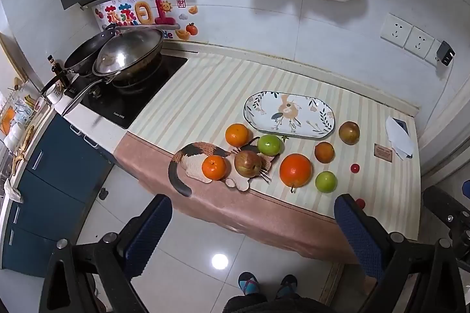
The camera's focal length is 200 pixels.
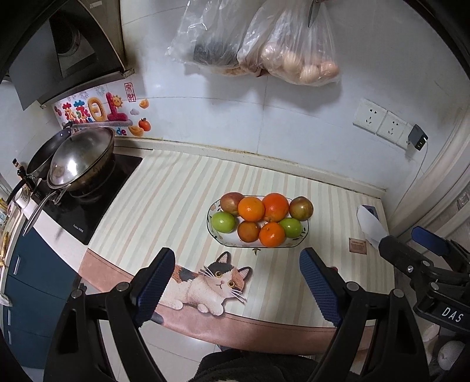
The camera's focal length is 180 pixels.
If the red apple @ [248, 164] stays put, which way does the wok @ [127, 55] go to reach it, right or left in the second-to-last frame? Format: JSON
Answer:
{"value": "right"}
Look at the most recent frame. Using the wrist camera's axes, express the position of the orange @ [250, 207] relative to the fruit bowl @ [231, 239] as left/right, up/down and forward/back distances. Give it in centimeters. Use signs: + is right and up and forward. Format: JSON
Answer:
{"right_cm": 4.6, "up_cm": 8.3, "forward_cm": -3.6}
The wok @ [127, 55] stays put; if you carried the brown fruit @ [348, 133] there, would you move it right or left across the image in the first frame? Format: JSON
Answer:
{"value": "left"}
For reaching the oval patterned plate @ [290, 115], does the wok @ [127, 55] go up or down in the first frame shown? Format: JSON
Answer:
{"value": "down"}
